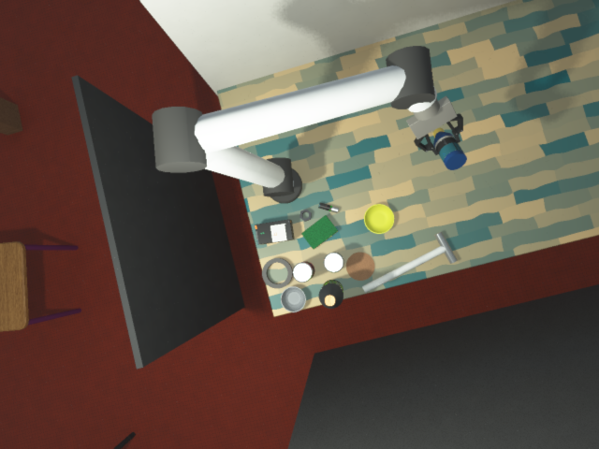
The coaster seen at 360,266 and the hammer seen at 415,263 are eighteen centimetres apart.
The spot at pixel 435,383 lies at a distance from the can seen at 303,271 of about sixty-one centimetres.
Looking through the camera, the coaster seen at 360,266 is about one hundred forty-seven centimetres away.
